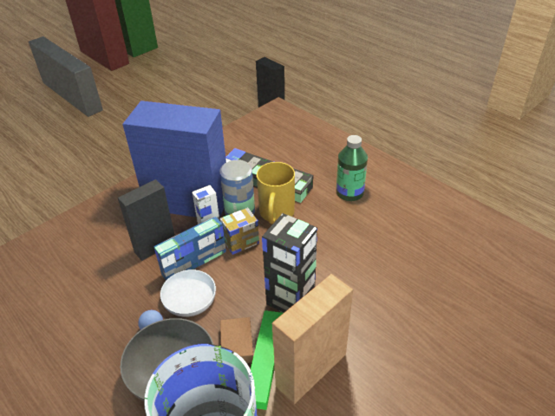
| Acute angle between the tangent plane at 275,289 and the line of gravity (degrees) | 0 |
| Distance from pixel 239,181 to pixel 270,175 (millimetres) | 102 |
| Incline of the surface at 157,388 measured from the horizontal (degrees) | 90 |
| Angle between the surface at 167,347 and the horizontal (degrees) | 31 |
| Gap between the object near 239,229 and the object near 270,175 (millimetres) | 28 |
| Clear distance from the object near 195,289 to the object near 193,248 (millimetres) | 6 |
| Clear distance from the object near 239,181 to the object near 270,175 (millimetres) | 8 |
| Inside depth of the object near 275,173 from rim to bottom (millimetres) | 96 |
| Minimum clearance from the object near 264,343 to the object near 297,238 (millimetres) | 13 |
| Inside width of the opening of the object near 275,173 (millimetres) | 76 |
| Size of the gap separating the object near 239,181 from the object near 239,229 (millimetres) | 29 |
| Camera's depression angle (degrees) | 43 |
